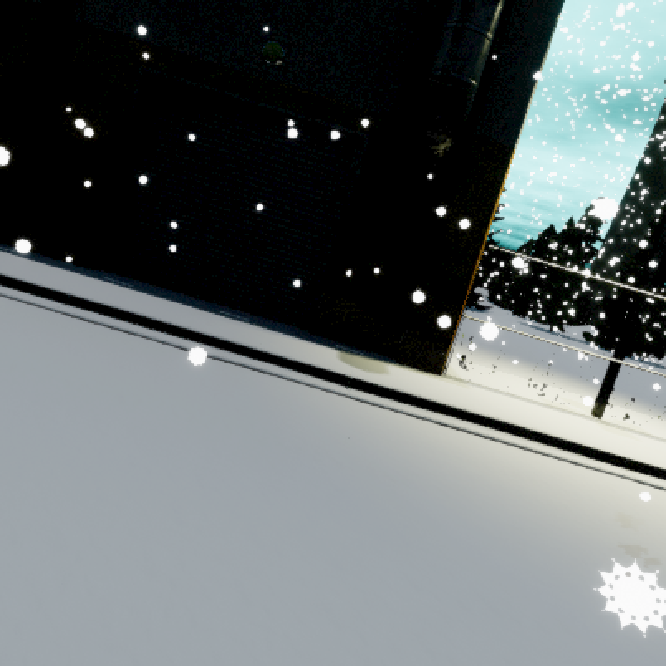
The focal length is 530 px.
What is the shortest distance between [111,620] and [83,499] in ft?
4.04

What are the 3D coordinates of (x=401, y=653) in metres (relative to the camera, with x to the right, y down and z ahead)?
(0.44, 2.06, 3.56)

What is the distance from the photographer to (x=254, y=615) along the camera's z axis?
11.5 feet

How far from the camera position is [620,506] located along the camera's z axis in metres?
7.62

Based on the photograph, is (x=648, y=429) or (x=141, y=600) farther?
(x=648, y=429)

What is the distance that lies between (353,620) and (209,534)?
1.24 m

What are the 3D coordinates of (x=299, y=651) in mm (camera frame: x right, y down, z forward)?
(-204, 1909, 3305)

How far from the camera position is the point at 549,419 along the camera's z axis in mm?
10461

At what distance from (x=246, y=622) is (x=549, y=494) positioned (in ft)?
16.9

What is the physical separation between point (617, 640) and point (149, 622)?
12.0 ft

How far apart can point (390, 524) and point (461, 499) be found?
4.65 feet

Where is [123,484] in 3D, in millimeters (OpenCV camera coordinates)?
(-1731, 1242, 4448)

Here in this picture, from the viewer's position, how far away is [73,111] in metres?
11.1

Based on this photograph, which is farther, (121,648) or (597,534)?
(597,534)

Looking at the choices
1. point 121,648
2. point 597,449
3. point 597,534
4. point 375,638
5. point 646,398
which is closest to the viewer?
point 121,648

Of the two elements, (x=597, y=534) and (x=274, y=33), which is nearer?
(x=597, y=534)

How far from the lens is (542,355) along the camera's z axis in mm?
23762

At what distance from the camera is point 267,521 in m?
4.58

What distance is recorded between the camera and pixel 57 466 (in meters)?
4.41

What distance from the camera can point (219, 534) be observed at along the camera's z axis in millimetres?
4185

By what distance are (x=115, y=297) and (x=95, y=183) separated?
10.7 feet

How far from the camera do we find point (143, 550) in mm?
3743

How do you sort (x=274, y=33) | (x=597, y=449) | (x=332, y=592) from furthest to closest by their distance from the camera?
(x=274, y=33) → (x=597, y=449) → (x=332, y=592)
